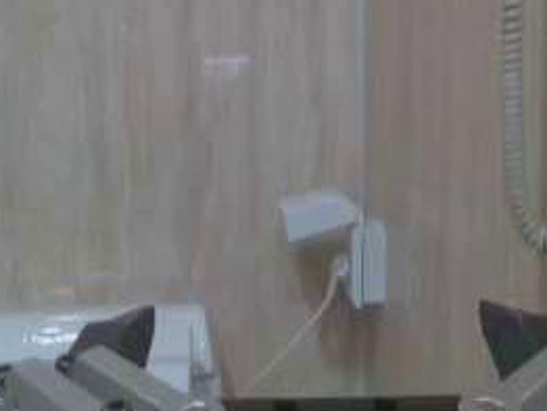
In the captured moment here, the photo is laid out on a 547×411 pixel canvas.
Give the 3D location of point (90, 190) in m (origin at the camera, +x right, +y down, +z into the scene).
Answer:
(-0.276, -0.020, 1.048)

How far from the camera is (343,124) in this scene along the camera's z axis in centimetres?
107.1

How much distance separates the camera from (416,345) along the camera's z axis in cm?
83.9

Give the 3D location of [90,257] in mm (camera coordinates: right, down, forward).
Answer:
(-275, 56, 1049)

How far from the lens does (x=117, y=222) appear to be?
1051mm

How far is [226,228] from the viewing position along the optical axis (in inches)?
41.76

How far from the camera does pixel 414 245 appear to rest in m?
0.841

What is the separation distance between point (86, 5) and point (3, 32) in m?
0.129

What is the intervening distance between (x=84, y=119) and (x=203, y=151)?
18.5cm

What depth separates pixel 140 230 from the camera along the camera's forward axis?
105.3cm

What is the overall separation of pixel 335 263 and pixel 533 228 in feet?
1.781

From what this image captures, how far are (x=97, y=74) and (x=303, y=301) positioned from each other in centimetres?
41.5

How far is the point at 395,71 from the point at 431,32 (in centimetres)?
14.2

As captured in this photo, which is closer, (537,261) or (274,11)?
(537,261)

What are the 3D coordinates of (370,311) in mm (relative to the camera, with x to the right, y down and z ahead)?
(148, 117, 1028)

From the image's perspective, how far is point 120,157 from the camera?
1050 millimetres

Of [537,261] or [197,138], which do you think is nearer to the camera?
[537,261]

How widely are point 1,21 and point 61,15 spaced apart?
91mm

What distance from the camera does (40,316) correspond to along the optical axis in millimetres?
1024

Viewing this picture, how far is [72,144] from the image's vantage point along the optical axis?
41.14 inches
